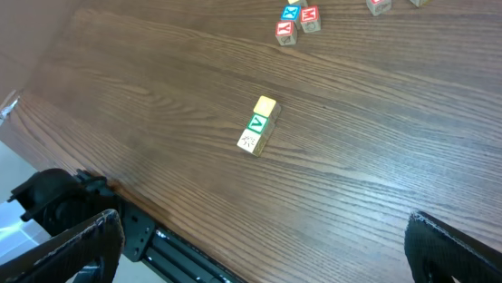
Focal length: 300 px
Q: What distance lies between the pale yellow block at <265, 104> and the tips of the gripper? Roughly is fine. Tell me briefly.
A: Roughly 38 cm.
